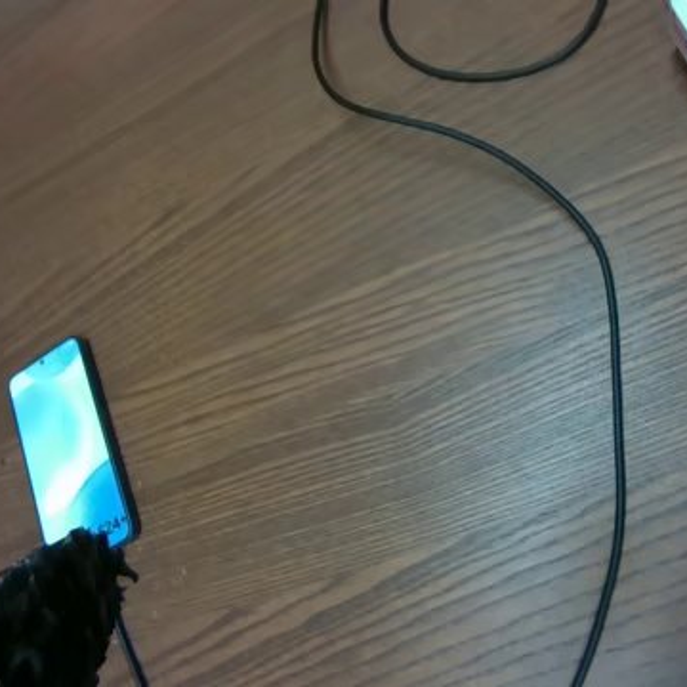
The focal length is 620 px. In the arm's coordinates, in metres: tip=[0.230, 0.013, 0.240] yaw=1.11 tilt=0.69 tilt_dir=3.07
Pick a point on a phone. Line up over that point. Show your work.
Phone: pixel (73, 457)
Spot straight below the gripper: (568, 495)
Gap right in the image ~ -0.338 m
Gap up in the image ~ 0.020 m
Image right, in the arm's axes = (cos(yaw), sin(yaw)) = (cos(1.11), sin(1.11)) = (0.445, 0.896)
Image up, in the arm's axes = (-sin(yaw), cos(yaw)) = (-0.896, 0.445)
Move = gap right * image right + gap up * image up = -0.338 * (0.445, 0.896) + 0.020 * (-0.896, 0.445) = (-0.168, -0.294) m
Goal = tip + move = (0.230, 0.013) + (-0.168, -0.294) = (0.062, -0.281) m
Length of the move = sqrt((-0.168)**2 + (-0.294)**2) = 0.339 m
Lined up already (within 0.02 m)? 0.339 >= 0.02, so no
